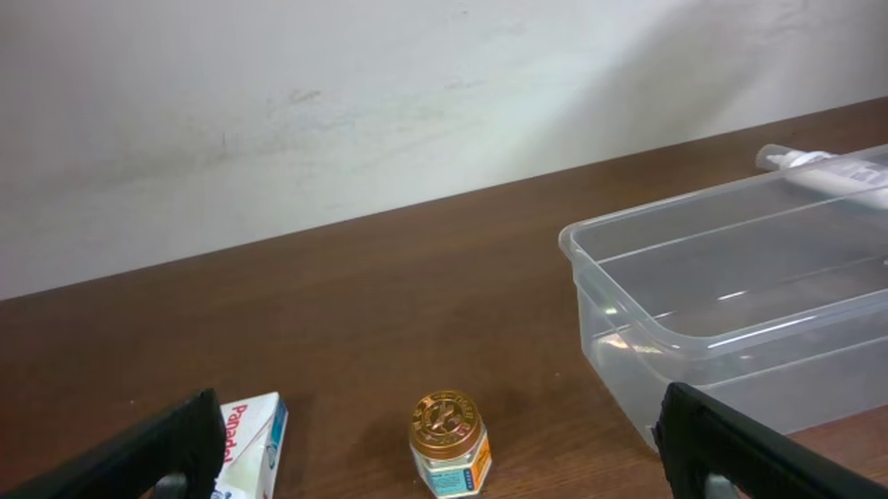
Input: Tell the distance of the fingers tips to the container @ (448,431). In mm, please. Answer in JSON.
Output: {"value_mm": 154}
